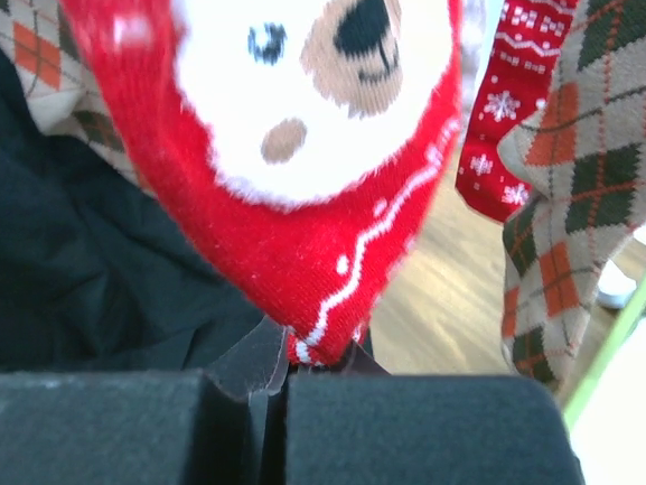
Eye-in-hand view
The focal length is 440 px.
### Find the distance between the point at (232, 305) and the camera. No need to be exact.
45 centimetres.

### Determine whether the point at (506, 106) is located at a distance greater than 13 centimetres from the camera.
Yes.

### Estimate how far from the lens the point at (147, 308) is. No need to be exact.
I'd say 43 centimetres.

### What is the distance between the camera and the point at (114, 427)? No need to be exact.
The depth is 3 centimetres.

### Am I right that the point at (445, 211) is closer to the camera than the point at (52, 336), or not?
No.

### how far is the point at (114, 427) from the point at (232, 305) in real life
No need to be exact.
I get 43 centimetres.

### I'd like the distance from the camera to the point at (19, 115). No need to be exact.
The depth is 32 centimetres.

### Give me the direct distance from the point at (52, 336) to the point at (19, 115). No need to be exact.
Around 17 centimetres.

